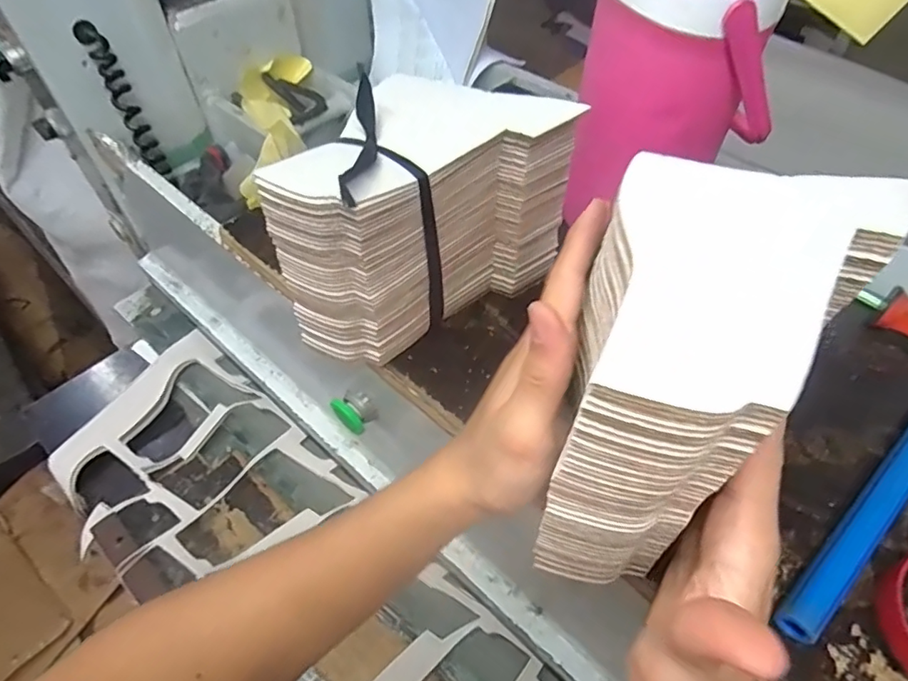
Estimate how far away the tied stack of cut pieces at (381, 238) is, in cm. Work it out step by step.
Edge pixels: (255, 183), (566, 183)
Real size ≈ 21.6 cm
Size in pixels = 566 - 255 = 311 px
Focal length ≈ 550 px
Distance = focal length * real size / size in pixels = 550 * 21.6 / 311 = 38.2 cm
